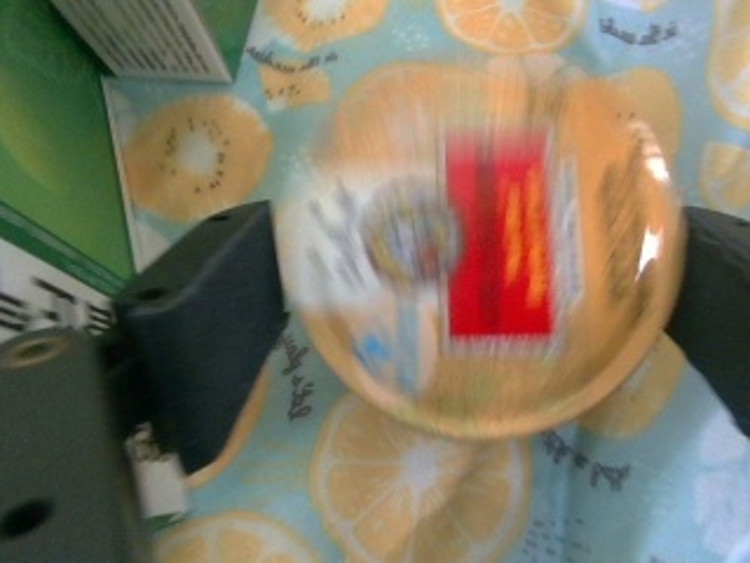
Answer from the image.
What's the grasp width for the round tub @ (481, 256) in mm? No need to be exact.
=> Roughly 61 mm
